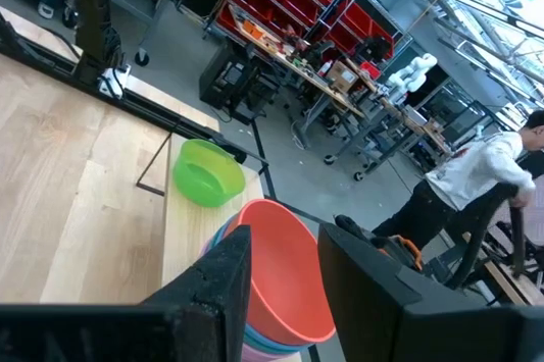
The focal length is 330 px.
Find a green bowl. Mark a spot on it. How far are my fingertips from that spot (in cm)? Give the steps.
Where the fingertips would meet: pixel (281, 238), depth ≈ 10.9 cm
Green bowl: pixel (207, 174), depth ≈ 53.5 cm
Forward = object depth - fingertip depth = 53.5 - 10.9 = 42.6 cm
Right of the fingertips ≈ -7.7 cm
Down from the fingertips ≈ -3.1 cm
Straight-line distance = √(forward² + right² + down²) = √(42.6² + (-7.7)² + (-3.1)²) = 43.4 cm
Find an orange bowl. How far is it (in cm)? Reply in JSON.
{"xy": [278, 265], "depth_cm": 36.4}
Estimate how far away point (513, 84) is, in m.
4.883
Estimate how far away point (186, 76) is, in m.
3.234
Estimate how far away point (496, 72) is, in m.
4.934
